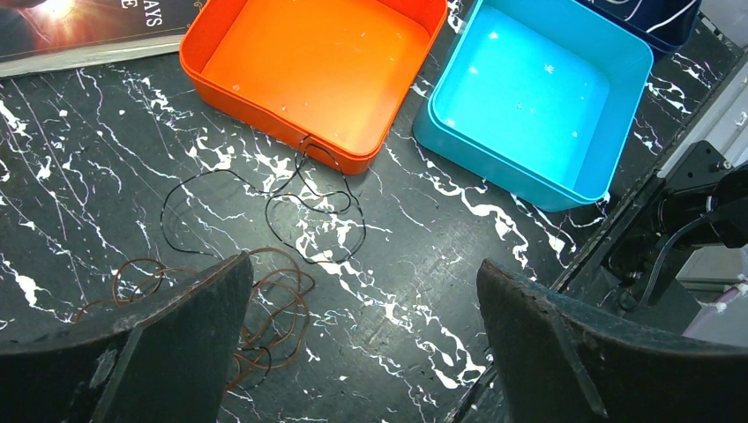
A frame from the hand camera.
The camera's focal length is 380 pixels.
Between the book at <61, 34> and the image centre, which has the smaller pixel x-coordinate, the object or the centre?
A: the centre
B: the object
B: the object
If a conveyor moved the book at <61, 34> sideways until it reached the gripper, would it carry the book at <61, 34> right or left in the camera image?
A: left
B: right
B: right
